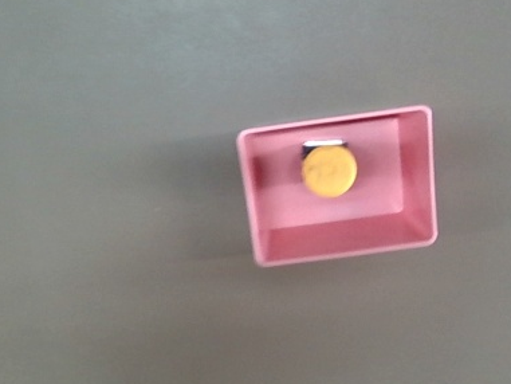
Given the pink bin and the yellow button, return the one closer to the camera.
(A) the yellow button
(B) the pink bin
A

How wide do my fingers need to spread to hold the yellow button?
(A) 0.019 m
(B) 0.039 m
B

